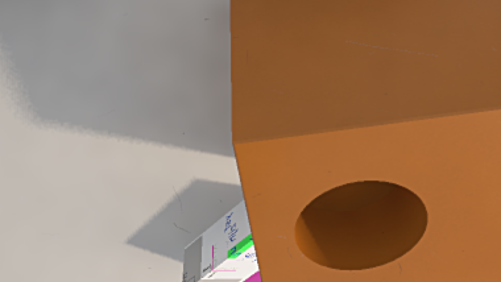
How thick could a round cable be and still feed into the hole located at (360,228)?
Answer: 3.3 cm
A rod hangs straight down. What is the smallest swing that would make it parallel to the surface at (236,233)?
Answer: 0 deg
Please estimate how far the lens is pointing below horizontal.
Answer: 51 deg
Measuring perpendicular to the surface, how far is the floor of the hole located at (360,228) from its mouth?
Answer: 2.2 cm
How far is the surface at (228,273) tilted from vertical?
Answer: 63 deg
